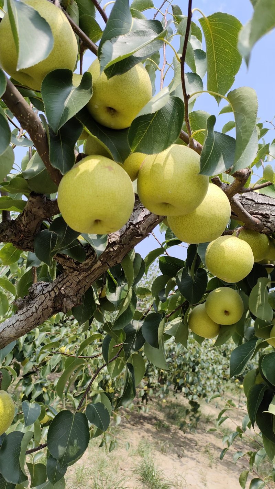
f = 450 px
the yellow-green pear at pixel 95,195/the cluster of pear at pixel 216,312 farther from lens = cluster of pear
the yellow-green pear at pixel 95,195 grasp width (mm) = 74
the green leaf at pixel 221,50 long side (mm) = 100
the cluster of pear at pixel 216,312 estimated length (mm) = 123
